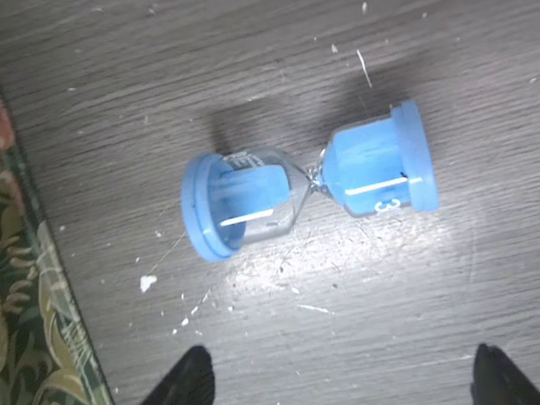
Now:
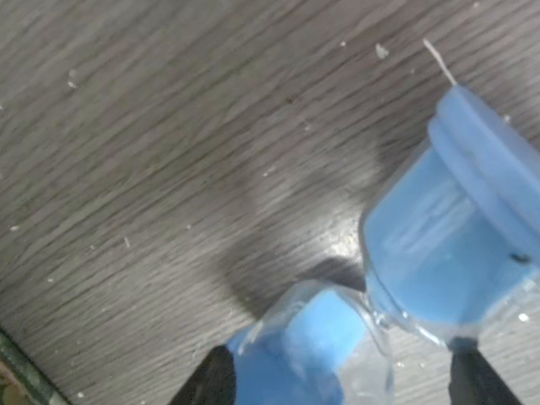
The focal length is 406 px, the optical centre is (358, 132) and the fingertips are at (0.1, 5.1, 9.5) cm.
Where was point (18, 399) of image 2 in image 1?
[14, 218]
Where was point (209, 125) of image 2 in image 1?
[226, 60]
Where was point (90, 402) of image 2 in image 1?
[67, 235]
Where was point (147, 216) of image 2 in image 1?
[167, 105]
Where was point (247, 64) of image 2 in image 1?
[259, 33]
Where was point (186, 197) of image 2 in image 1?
[196, 100]
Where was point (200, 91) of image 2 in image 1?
[227, 39]
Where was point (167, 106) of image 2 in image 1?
[204, 42]
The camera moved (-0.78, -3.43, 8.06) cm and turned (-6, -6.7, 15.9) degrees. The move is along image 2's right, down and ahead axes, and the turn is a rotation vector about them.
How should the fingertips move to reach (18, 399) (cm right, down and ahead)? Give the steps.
In image 1: (14, 218)
Lens distortion: small
Corrected for the turn = (14, 218) rotated by (6, 6.7, -15.9) degrees = (122, 245)
Shift in y = 245 - 399 = -154 px
Pixels from centre = 245 - 132 = 113 px
Depth = (focal length · move down - pixels from centre · move ahead) / shift = (406 · (-3.43) - 113 · 8.06) / (-154) = (-1392.58 - 910.78) / (-154) = -2303.36 / (-154) = 15.0 cm
Right of the camera ≈ -12.6 cm
Down from the camera ≈ 9.3 cm
Offset = (right, down, depth) - fingertips = (-12.6, 9.3, 15.0) - (0.1, 5.1, 9.5) = (-12.7, 4.2, 5.5) cm
Between the fingers? no
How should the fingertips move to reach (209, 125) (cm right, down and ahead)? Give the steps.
In image 1: (226, 60)
Lens distortion: small, but non-square pixels can throw off triangulation
Estimated depth ≈ 11.2 cm
Right of the camera = (x - centre x) · depth / focal length = (209 - 358) · 11.2 / 406 = -4.1 cm
Down from the camera = (y - centre y) · depth / focal length = (125 - 132) · 11.2 / 406 = -0.2 cm
Offset = (right, down, depth) - fingertips = (-4.1, -0.2, 11.2) - (0.1, 5.1, 9.5) = (-4.2, -5.3, 1.7) cm
Between the fingers? no
